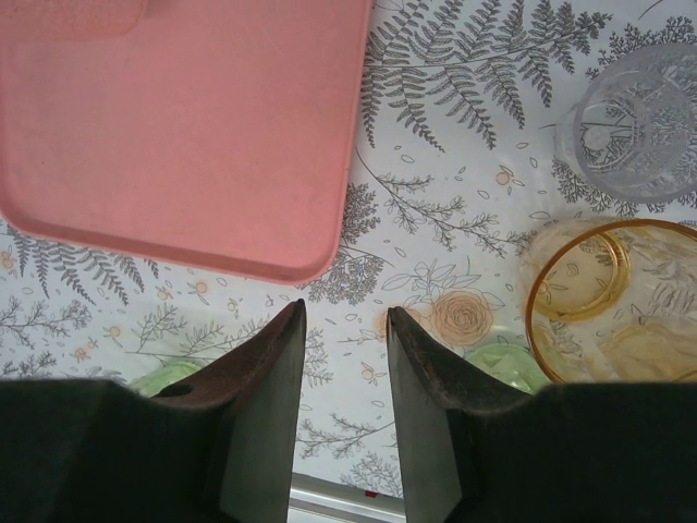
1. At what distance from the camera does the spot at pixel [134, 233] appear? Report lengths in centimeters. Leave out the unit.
31.2
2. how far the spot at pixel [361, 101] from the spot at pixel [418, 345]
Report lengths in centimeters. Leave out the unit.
20.1
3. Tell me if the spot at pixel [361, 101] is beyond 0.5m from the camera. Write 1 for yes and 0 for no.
0
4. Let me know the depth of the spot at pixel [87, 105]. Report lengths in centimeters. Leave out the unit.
29.7
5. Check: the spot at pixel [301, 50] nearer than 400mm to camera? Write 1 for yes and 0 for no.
1
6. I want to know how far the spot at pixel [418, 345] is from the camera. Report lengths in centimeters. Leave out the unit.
10.2
